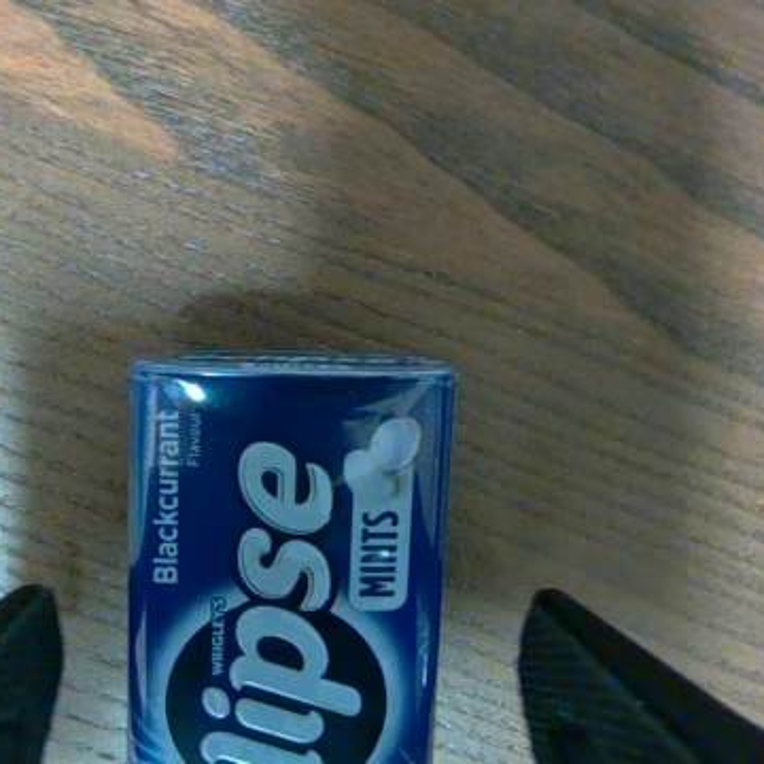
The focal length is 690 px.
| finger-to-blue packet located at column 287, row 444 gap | 0.035 m |
